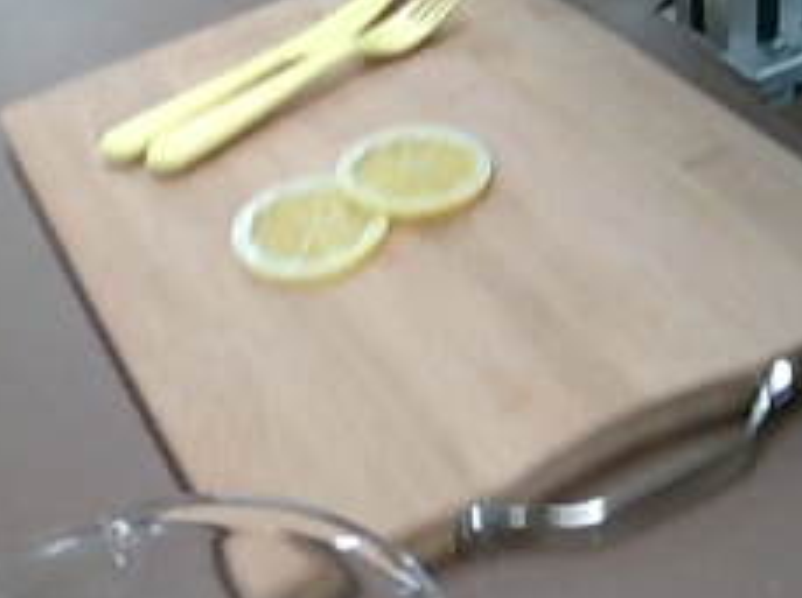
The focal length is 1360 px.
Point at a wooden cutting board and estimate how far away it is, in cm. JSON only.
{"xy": [653, 253], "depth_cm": 44.4}
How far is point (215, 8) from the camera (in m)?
0.680
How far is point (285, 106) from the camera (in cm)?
55.7
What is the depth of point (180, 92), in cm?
58.5
